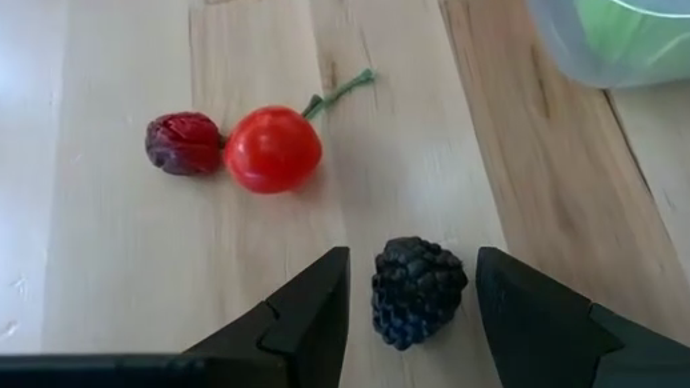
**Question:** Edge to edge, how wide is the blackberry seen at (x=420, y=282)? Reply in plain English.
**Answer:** The span of the blackberry seen at (x=420, y=282) from edge to edge is 0.021 m.

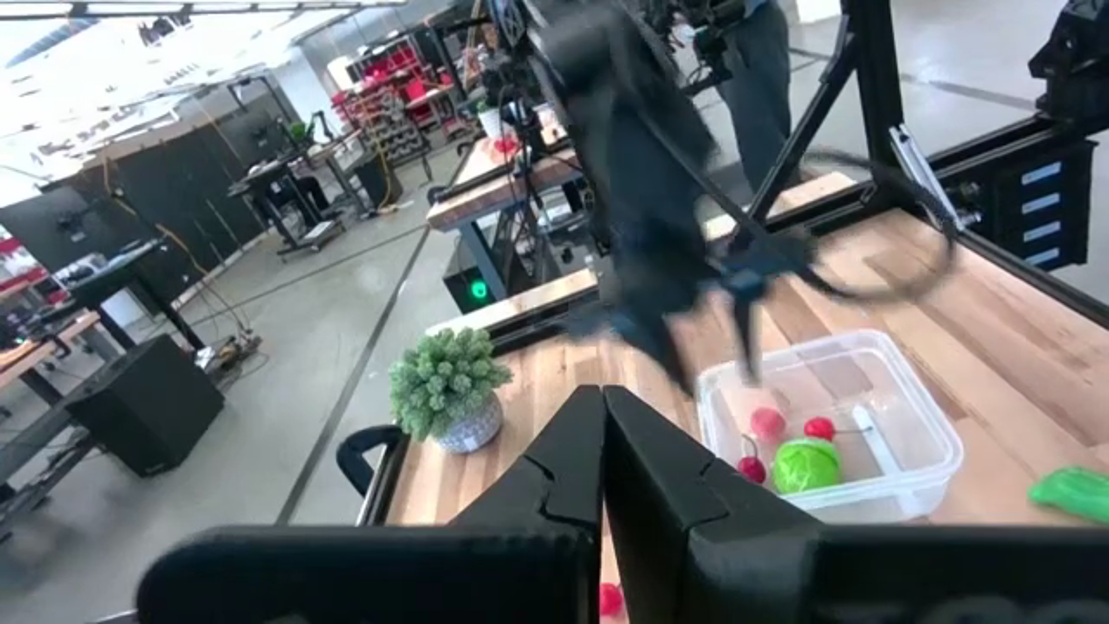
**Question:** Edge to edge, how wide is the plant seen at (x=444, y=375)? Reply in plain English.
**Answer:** The span of the plant seen at (x=444, y=375) from edge to edge is 0.131 m.

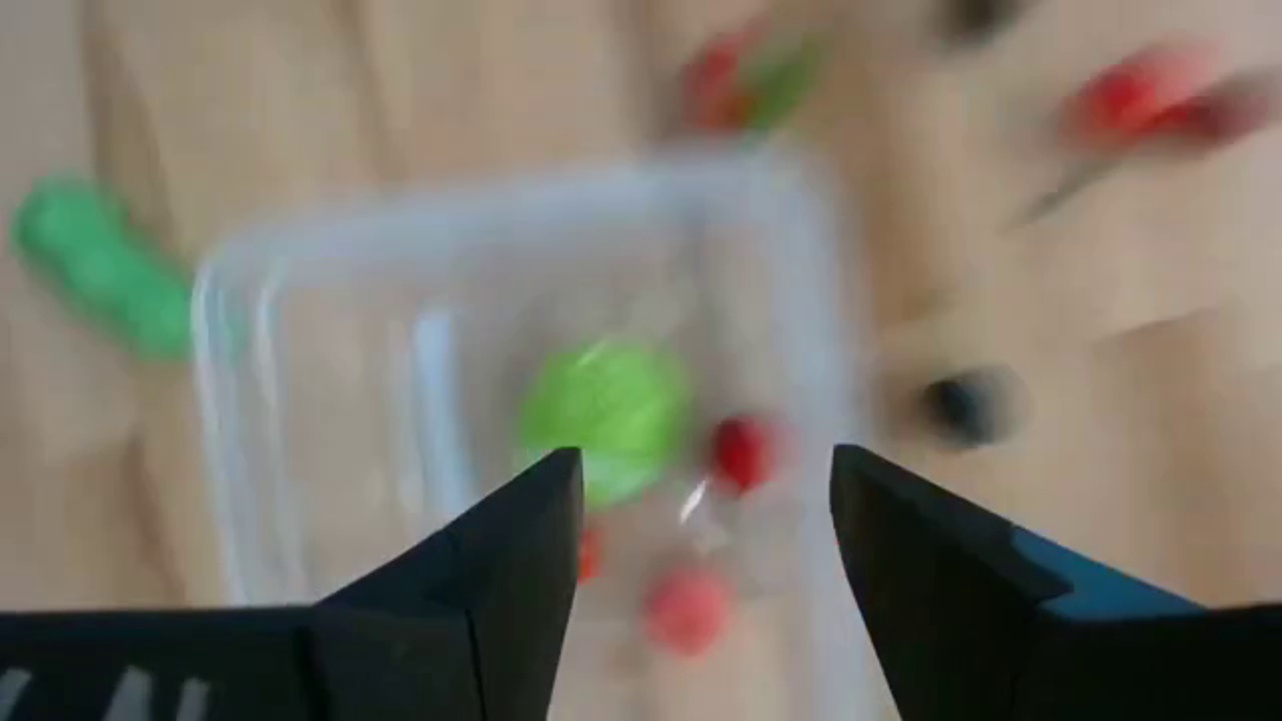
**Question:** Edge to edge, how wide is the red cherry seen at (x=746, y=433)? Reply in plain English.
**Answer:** The span of the red cherry seen at (x=746, y=433) from edge to edge is 0.021 m.

